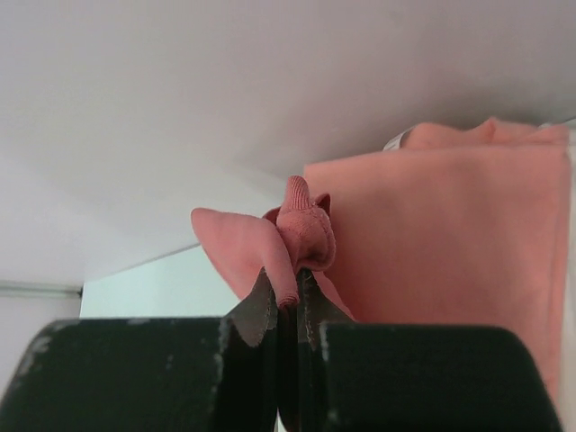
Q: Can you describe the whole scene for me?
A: A black gripper at the bottom of the view is pinching a piece of reddish-pink fabric, which bunches up between its fingers. Behind it, to the right, more fabric of the same colour lies flat on a pale surface. A plain greyish-white area fills the upper part of the view.
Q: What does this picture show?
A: A black gripper is holding a bunched-up bit of reddish-pink fabric, with more of the same coloured fabric lying on a pale surface behind it.
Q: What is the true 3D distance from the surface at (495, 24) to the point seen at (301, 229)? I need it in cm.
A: approximately 18.7 cm
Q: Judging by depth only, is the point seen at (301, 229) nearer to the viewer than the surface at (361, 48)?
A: yes
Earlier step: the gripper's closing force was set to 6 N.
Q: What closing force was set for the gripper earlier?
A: 6 N
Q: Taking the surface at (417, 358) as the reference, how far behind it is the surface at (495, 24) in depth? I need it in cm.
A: approximately 18.1 cm
